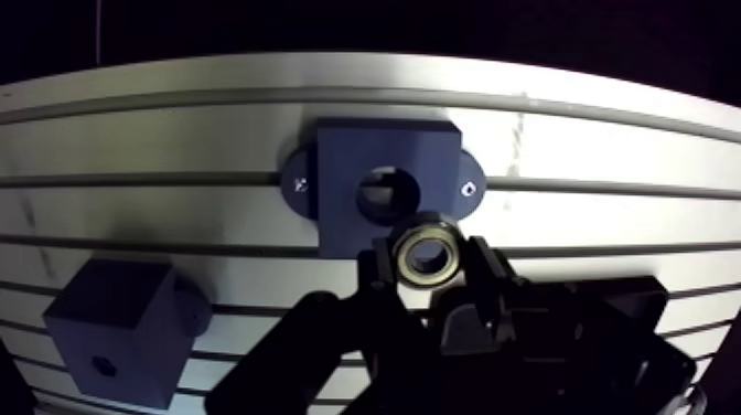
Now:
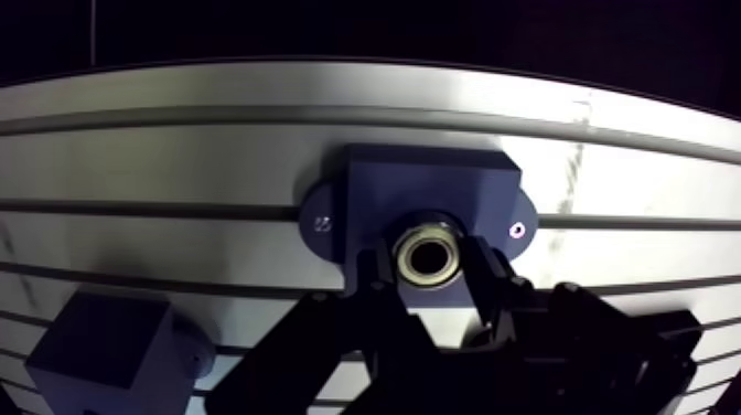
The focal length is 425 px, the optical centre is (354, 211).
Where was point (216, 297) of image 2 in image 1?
[213, 257]
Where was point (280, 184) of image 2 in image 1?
[264, 154]
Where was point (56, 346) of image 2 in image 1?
[72, 301]
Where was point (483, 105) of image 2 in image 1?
[432, 83]
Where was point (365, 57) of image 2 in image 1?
[332, 47]
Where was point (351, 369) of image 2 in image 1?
hidden
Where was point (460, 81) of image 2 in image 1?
[411, 64]
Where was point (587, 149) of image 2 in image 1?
[527, 117]
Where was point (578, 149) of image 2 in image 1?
[519, 118]
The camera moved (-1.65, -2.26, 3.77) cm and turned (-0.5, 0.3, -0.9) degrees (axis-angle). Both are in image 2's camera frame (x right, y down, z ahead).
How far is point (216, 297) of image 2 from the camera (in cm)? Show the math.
Same point in image 1: (213, 257)
Lens distortion: too large to triangulate
Estimated depth ≈ 23.2 cm
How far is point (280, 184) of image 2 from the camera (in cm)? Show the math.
Same point in image 1: (264, 154)
Lens distortion: small
Corrected for the turn = (264, 154) rotated by (0.5, -0.3, 0.9) degrees = (262, 149)
Shift in y = 149 − 184 = -35 px
Pixels from centre = 149 − 211 = -62 px
Depth = (focal length × move down − pixels from centre × move ahead) ÷ shift = (425 × (-2.26) − (-62) × 3.77) ÷ (-35) = (-960.5 − (-233.74)) ÷ (-35) = -726.76 ÷ (-35) = 20.8 cm
